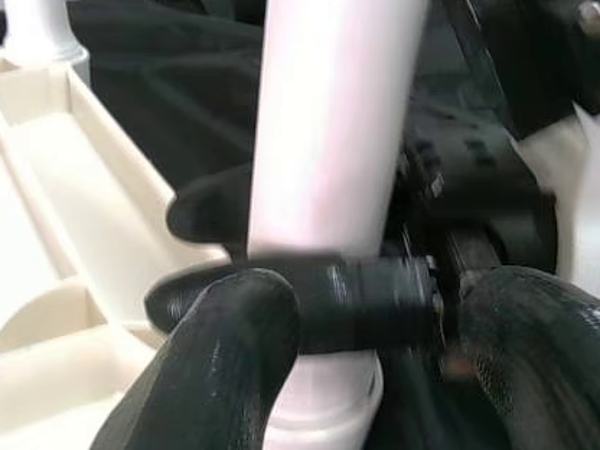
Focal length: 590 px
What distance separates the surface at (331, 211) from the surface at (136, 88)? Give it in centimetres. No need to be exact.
30 cm
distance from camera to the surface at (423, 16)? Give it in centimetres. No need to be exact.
13 cm
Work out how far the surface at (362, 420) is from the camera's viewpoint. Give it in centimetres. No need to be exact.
16 cm
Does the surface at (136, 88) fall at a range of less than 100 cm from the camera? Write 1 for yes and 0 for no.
1
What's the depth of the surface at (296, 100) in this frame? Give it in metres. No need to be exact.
0.13 m
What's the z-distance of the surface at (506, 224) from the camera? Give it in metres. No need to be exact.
0.14 m
